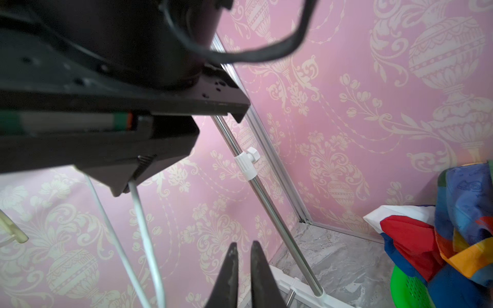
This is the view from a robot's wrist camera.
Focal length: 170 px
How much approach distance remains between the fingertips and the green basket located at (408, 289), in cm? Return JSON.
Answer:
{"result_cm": 10.3}
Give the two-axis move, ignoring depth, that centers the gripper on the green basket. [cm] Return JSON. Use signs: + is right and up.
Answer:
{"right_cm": 28.4, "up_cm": -24.7}
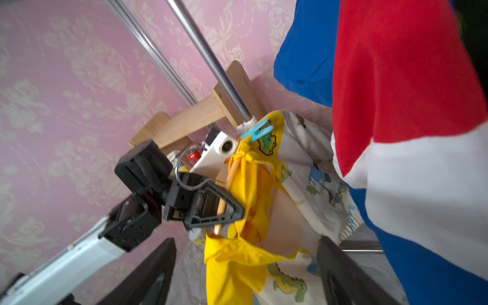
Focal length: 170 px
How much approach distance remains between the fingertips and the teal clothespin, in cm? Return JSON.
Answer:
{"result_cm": 19.3}
